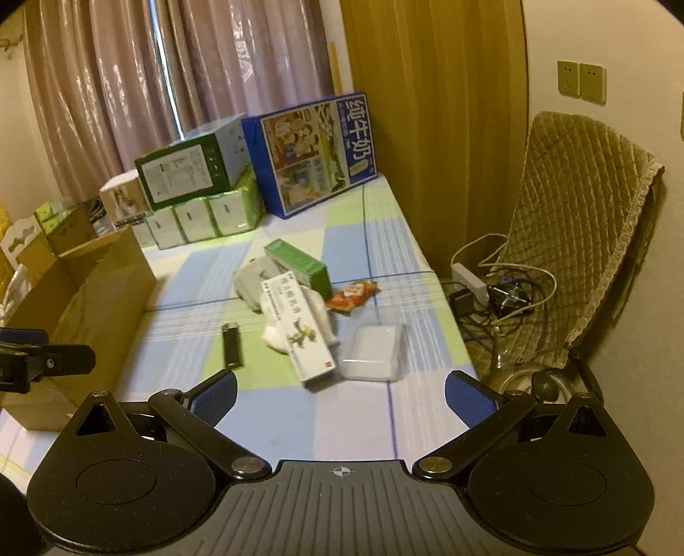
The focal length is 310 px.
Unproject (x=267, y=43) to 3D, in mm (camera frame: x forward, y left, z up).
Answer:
(1175, 356, 1232)

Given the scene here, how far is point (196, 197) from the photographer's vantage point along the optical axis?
23.75 inches

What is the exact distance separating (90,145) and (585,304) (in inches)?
92.91

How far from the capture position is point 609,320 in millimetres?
560

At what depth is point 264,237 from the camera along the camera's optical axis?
0.623 meters

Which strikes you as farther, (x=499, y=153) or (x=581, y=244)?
(x=499, y=153)

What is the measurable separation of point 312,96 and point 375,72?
0.864 m

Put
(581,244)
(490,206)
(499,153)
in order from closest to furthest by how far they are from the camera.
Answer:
(581,244)
(499,153)
(490,206)

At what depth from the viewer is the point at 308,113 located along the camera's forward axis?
0.583 m

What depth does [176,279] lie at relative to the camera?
1.837 ft

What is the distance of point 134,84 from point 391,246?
1.709 metres

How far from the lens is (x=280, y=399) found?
32.9cm

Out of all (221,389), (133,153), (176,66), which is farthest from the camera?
(133,153)

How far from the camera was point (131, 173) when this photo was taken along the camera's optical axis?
62.5 centimetres

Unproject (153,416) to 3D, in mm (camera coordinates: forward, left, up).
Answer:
(74, 52, -33)

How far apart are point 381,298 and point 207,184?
428mm

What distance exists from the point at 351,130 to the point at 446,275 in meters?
0.586

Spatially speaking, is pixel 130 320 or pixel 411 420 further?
pixel 130 320

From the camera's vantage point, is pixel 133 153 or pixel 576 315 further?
pixel 133 153

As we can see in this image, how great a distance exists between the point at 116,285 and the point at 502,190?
40.24 inches

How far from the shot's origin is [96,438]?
2.08 inches

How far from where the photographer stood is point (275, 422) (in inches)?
12.05

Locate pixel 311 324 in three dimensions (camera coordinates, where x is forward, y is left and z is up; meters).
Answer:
(0.344, 0.031, -0.031)
